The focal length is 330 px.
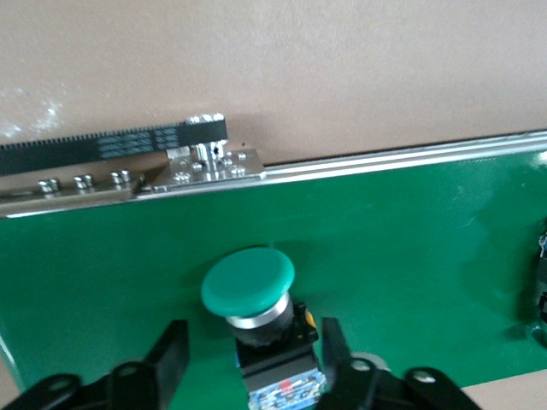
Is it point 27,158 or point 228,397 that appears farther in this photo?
point 228,397

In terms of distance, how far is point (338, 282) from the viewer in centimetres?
16.4

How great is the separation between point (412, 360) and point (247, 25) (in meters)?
0.209

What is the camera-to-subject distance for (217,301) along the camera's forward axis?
137mm

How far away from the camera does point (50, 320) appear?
15.0 centimetres

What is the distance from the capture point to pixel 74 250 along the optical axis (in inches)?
5.50

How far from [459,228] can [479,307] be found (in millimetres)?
54

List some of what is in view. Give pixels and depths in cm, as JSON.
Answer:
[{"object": "green-capped button", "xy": [248, 286], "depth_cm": 13.9}]

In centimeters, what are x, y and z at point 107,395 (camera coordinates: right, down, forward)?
(-5.3, 5.9, 10.4)

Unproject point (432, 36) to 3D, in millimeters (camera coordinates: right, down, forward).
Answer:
(94, -104, 198)

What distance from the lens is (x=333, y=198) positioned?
148mm

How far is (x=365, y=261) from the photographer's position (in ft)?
0.532

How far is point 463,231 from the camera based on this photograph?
0.164 meters

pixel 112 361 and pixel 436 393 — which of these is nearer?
pixel 436 393

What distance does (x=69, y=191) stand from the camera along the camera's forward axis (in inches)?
5.42

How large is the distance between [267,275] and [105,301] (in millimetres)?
76

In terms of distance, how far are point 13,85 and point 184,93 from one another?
8.7 cm

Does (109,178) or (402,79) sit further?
(402,79)
